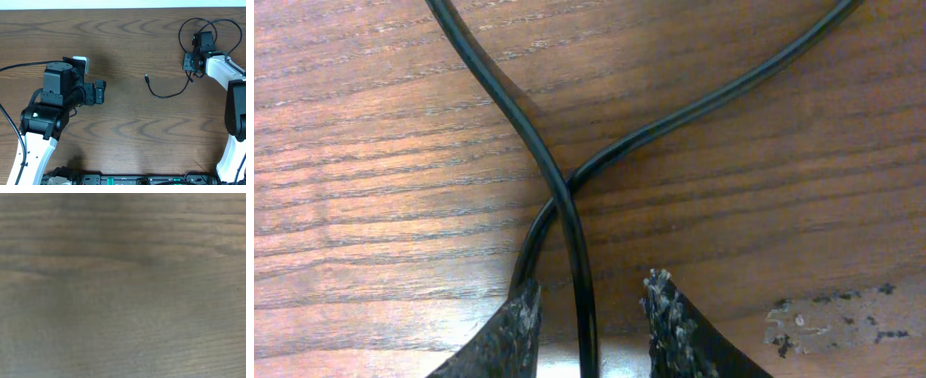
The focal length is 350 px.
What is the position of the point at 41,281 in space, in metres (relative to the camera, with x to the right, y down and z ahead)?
(-0.073, -0.004, 0.333)

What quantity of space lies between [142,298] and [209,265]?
0.251ft

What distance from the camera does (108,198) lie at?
360 millimetres

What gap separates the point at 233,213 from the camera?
14.35 inches

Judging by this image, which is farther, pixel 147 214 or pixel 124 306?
pixel 147 214

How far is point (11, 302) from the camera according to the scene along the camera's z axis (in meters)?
0.326

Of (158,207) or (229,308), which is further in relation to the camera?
(158,207)

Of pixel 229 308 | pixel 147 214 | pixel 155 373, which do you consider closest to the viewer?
pixel 155 373

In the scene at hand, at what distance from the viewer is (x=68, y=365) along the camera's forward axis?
0.314 m

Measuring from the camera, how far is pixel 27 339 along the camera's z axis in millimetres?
318

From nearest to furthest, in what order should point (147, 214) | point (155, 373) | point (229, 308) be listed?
point (155, 373)
point (229, 308)
point (147, 214)

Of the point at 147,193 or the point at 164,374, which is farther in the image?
the point at 147,193

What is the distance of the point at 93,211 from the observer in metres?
0.354

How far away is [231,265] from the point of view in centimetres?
34.8

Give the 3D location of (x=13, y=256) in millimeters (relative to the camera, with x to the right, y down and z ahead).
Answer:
(-99, -27, 337)

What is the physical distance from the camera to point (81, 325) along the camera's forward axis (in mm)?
324

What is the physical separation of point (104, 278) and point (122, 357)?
75mm

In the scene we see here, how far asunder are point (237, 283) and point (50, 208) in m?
0.200

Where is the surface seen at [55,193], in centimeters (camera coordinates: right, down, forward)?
(-6.5, -9.1, 35.7)

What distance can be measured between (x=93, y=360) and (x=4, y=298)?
9.5 cm

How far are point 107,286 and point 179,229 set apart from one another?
9.5 centimetres

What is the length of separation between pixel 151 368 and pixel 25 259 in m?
0.153

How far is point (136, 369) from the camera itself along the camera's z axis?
1.037 ft
